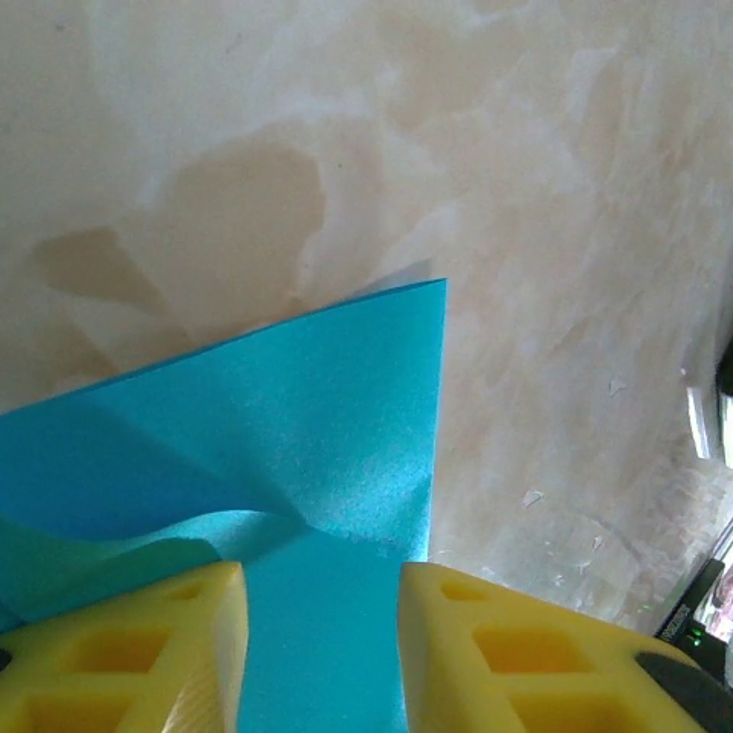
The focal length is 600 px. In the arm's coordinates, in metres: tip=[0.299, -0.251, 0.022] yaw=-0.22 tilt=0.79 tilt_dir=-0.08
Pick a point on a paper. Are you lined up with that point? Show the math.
Paper: pixel (274, 451)
Spot straight below the gripper: (281, 565)
Error right in the picture ≈ -0.002 m
Error up in the picture ≈ 0.022 m
Picture right, in the arm's axes = (cos(yaw), sin(yaw)) = (cos(-0.22), sin(-0.22)) = (0.976, -0.218)
Picture up, in the arm's axes = (-sin(yaw), cos(yaw)) = (0.218, 0.976)
Move = error right · picture right + error up · picture up = -0.002 · (0.976, -0.218) + 0.022 · (0.218, 0.976) = (0.003, 0.022) m
Target = tip + move = (0.299, -0.251) + (0.003, 0.022) = (0.302, -0.229) m
Length of the move = √(0.003² + 0.022²) = 0.022 m
Lined up (within 0.02 m)? 0.022 ≥ 0.02, so no
